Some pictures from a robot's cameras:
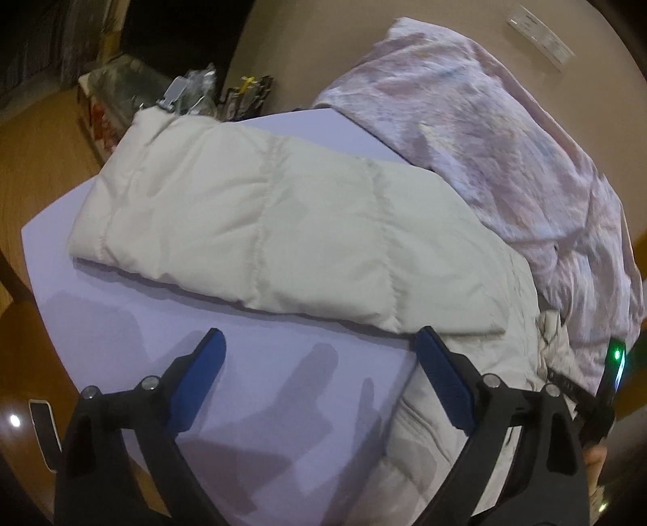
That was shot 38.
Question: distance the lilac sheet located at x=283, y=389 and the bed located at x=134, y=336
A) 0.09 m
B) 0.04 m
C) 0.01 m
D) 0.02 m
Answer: A

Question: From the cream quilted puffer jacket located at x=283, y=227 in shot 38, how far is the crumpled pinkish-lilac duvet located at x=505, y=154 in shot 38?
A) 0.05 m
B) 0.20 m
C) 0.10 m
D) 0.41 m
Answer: D

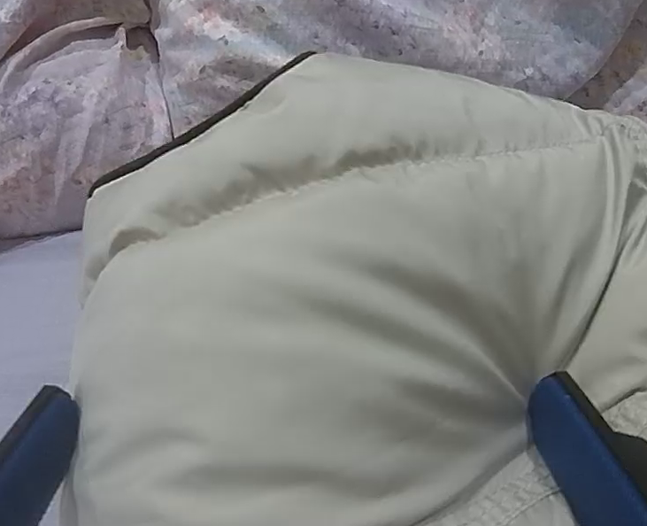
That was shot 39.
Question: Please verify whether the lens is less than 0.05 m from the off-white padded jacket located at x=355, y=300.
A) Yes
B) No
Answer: B

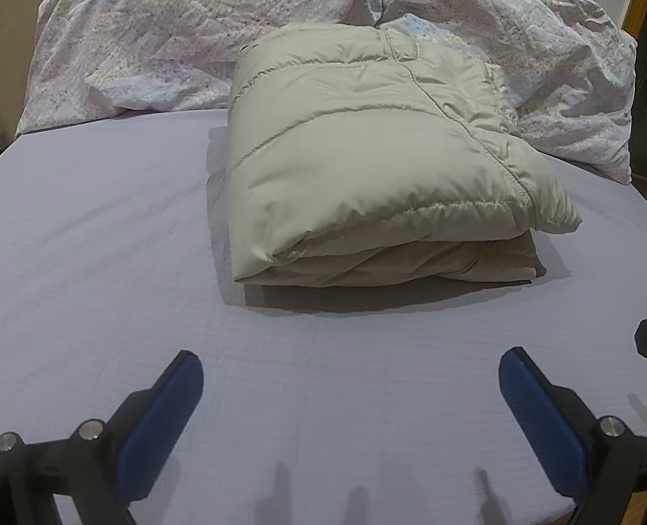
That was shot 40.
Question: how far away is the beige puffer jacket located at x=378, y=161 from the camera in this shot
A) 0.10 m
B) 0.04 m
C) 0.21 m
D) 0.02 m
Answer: C

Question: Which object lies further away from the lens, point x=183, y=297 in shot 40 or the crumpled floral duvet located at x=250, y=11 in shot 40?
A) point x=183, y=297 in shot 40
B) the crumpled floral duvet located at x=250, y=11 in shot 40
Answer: B

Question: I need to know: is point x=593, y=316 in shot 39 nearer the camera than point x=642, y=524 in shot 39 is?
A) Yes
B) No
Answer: B

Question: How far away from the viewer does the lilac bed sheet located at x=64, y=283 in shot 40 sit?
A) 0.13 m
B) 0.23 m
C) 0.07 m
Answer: B

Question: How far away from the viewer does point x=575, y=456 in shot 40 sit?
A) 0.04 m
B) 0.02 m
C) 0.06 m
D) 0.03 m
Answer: C

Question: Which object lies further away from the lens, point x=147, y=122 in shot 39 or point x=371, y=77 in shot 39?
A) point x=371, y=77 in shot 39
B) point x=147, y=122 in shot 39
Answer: B

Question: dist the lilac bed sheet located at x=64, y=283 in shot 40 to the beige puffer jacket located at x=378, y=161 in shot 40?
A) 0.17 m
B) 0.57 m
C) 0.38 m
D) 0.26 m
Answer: D

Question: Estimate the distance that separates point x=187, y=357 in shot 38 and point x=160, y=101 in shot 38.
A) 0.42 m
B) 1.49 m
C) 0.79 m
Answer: C

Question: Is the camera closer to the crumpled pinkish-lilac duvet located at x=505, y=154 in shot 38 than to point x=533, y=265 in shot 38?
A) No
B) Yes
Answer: B

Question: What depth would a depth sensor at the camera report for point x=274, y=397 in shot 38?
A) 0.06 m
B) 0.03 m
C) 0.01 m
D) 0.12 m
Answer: D

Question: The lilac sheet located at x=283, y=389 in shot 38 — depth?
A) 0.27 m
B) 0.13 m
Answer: B

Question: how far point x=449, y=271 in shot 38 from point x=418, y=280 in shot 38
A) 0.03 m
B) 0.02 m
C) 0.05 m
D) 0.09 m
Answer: A

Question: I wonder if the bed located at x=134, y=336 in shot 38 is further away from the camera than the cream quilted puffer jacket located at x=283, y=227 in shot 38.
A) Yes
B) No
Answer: B

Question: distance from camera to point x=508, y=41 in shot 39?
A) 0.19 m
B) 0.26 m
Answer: B

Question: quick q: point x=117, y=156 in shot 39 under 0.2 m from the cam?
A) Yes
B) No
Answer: B

